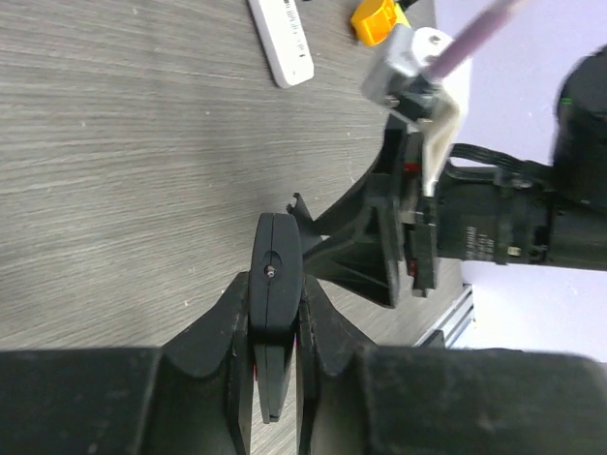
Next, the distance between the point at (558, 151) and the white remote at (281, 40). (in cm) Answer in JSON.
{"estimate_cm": 23.6}
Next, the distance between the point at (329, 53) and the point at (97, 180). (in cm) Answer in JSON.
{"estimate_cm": 30.4}
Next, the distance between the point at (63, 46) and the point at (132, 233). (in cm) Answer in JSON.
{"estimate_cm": 10.9}
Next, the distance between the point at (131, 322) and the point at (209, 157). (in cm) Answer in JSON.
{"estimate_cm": 12.7}
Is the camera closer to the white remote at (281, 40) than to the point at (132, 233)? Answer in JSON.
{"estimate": false}
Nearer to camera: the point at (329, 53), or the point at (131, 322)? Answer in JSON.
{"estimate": "point at (131, 322)"}
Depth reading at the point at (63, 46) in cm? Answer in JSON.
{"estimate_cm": 21.9}
